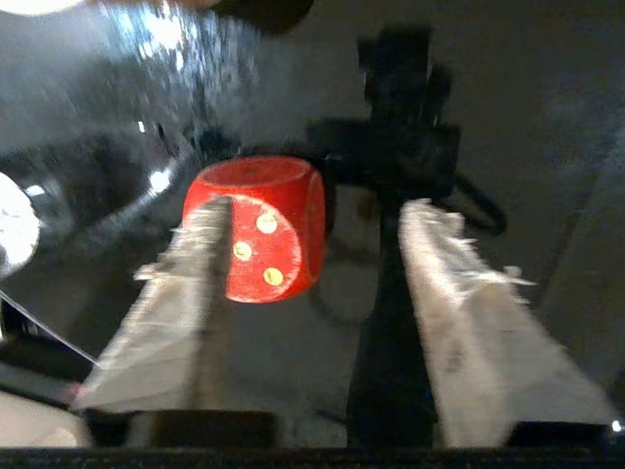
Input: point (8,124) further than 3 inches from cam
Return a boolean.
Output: true
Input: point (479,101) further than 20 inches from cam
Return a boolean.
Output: false
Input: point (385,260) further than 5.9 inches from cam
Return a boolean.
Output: true
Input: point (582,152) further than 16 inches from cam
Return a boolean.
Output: false
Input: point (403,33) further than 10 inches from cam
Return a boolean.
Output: false
